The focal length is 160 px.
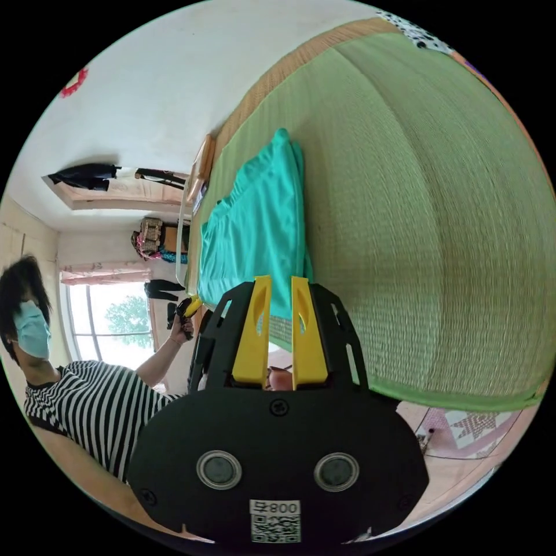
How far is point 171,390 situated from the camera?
112.12 inches

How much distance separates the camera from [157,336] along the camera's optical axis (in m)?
2.774

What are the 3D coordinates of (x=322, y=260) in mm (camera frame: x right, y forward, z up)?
(62, 234, 30)

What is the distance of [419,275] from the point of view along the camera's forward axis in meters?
0.132

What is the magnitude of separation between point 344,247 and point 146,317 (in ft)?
13.132

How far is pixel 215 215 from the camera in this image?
0.584 metres

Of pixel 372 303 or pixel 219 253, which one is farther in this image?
pixel 219 253

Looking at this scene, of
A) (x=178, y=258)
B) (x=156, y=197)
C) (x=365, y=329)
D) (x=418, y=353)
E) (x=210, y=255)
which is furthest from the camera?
(x=156, y=197)

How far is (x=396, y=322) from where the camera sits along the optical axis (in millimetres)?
150

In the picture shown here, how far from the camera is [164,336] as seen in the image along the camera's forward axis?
2.850 meters

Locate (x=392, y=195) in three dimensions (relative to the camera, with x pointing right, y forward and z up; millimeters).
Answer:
(131, 148, 100)

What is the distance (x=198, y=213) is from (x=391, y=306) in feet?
3.844

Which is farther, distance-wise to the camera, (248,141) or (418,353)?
(248,141)

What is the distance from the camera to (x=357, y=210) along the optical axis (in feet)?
0.613

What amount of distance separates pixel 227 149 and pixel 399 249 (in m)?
0.822

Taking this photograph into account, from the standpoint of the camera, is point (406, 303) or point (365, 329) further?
point (365, 329)

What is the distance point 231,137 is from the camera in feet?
1.861

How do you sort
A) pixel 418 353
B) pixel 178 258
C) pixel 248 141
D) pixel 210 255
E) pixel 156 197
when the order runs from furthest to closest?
pixel 156 197
pixel 178 258
pixel 210 255
pixel 248 141
pixel 418 353

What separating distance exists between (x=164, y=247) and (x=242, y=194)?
2.588 metres

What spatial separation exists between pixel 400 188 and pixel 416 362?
0.195 metres

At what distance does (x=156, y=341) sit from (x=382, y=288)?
4.018 meters

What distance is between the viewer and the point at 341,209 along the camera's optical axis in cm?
20.5

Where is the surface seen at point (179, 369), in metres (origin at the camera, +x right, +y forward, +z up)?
(-2.344, 3.015, -2.046)
